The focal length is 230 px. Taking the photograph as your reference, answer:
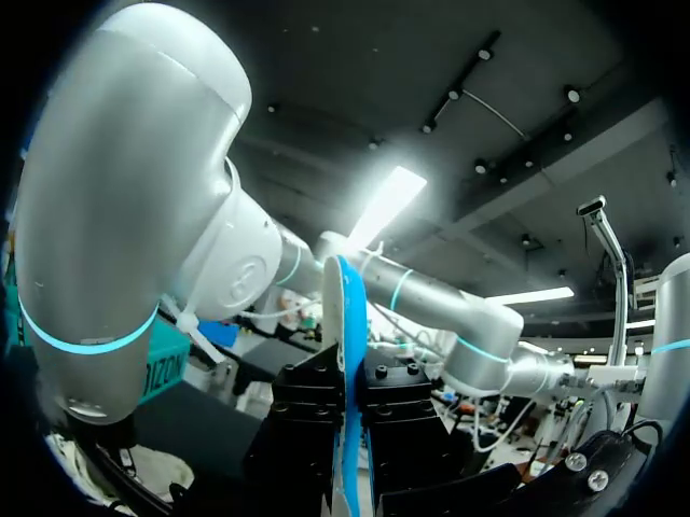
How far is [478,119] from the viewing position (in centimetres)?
156.7

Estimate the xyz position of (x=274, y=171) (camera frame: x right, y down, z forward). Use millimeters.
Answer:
(-1351, -1642, 3621)

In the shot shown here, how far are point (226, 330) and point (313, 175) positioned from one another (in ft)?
9.13

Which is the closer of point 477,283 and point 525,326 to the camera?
point 477,283

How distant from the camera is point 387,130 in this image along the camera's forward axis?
218.7 centimetres

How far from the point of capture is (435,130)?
1942 millimetres

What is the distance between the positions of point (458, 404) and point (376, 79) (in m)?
3.14

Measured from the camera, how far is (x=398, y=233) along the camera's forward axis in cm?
420.1

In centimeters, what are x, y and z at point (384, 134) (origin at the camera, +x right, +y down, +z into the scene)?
(37.1, -147.2, 224.5)

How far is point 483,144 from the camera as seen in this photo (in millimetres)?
1823

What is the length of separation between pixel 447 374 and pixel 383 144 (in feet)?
8.57

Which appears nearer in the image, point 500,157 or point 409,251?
point 500,157

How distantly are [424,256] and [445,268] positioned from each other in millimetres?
620

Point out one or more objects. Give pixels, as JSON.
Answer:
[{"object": "insole", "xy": [347, 322]}]

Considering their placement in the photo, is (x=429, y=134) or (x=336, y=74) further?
(x=429, y=134)

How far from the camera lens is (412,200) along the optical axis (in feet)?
10.36

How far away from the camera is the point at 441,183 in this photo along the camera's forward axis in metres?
2.65

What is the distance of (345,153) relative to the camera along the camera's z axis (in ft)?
8.98
